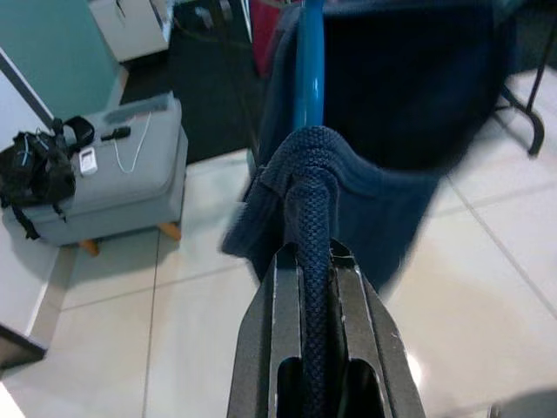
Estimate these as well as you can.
Straight-line distance, pixel x=301, y=61 to pixel x=14, y=260 (millimetres)? A rough figure will do. Reply in plain English.
Measured point to point, pixel x=301, y=61 and pixel x=14, y=260 are 1166 millimetres apart.
Compute the depth of pixel x=97, y=144 in camera coordinates. Measure in millimetres. A rough figure will do. Reply in plain English.
From the look of it, pixel x=97, y=144 is 1102 millimetres from the camera.
From this vantage point, how far off is pixel x=35, y=140 (millimetres)? A rough figure will do. Reply in plain English.
In this image, the depth of pixel x=35, y=140 is roughly 989 millimetres.
Looking at this photo, is pixel x=301, y=61 or pixel x=14, y=260 farther from where the picture was taken? Reply in plain English.
In terms of distance to the camera, between pixel x=301, y=61 and pixel x=14, y=260 the larger belongs to pixel x=14, y=260.
Distance from camera: which is greater, pixel x=3, y=232 or pixel x=294, y=50? Reply in plain English.
Comparing pixel x=3, y=232 with pixel x=294, y=50, the object at greater depth is pixel x=3, y=232.
